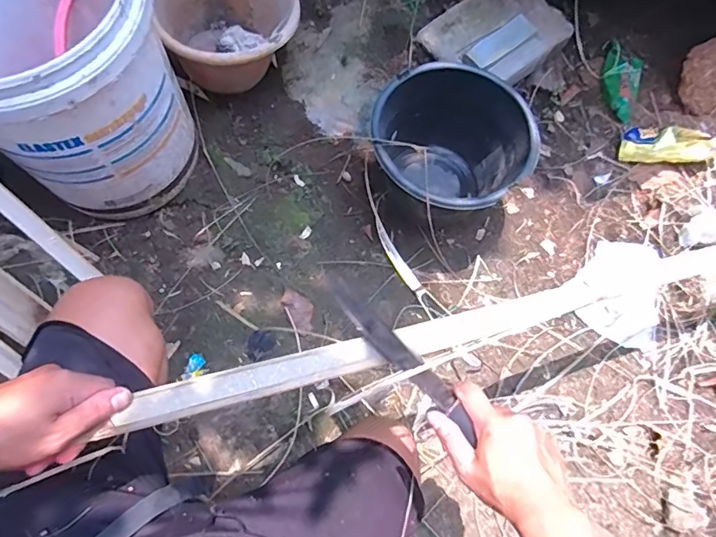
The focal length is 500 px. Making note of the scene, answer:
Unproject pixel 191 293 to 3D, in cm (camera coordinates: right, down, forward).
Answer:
(-29.4, 4.3, 89.0)

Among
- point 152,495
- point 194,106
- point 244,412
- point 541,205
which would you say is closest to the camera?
point 152,495

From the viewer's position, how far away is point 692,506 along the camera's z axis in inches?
33.27

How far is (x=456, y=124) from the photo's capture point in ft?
3.176

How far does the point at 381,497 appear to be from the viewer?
636 mm

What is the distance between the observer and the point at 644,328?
94.9 centimetres

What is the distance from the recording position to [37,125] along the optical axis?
1.998ft

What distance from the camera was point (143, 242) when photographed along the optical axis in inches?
35.26

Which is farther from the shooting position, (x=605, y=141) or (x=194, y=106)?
(x=605, y=141)

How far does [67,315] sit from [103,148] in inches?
10.17

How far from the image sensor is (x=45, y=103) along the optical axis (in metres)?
0.578

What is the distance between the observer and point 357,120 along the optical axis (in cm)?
105.6

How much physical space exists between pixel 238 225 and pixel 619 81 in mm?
857

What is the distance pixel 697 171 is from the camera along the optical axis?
104.4cm

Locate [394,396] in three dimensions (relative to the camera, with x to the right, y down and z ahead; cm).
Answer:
(6.3, 22.1, 86.9)

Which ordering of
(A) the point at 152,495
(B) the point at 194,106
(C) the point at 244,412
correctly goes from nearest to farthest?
(A) the point at 152,495, (C) the point at 244,412, (B) the point at 194,106

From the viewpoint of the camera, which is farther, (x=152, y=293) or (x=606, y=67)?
(x=606, y=67)

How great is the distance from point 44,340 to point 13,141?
26.6 centimetres

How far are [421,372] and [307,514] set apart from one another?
0.236 m

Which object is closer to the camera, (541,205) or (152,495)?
(152,495)

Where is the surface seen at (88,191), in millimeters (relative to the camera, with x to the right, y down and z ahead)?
(-419, -120, 782)

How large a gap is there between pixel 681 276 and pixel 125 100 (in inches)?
39.77

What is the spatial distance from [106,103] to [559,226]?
2.727 feet
